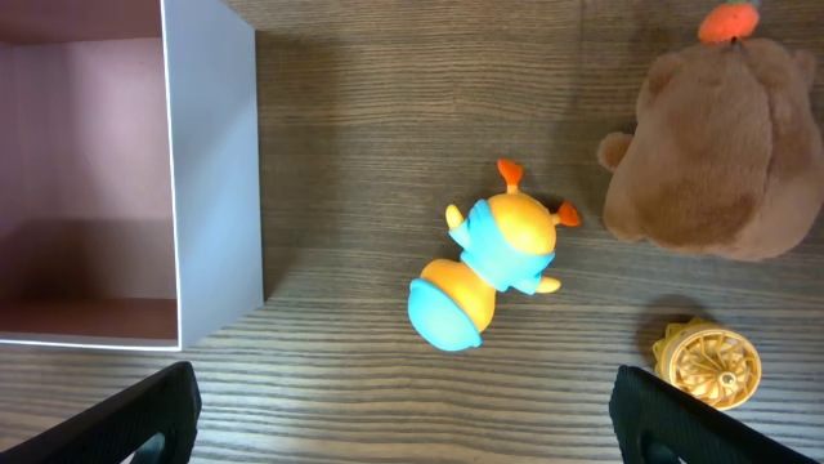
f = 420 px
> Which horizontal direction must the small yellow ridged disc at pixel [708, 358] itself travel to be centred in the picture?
Left.
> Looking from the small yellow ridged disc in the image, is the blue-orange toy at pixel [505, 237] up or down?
Up.
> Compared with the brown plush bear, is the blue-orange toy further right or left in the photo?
Left.
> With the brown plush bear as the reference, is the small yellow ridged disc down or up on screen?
Down.
